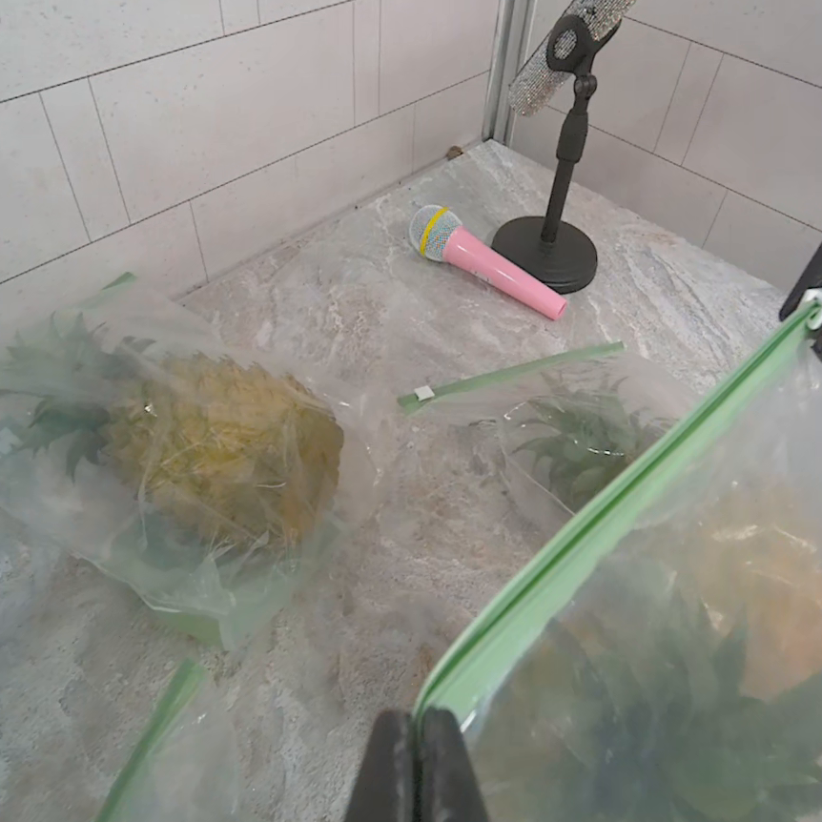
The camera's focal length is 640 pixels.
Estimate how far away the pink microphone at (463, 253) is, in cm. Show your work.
True size ~ 15.8 cm
Opposite edges: (414, 215), (542, 314)
Size in the image = sqrt((542 - 414)**2 + (314 - 215)**2) = 162 px
Distance = focal length * true size / size in the image = 640 * 15.8 / 162 = 62.4 cm
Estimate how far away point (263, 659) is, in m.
0.388
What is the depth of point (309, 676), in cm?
38.4
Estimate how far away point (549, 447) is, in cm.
51.0
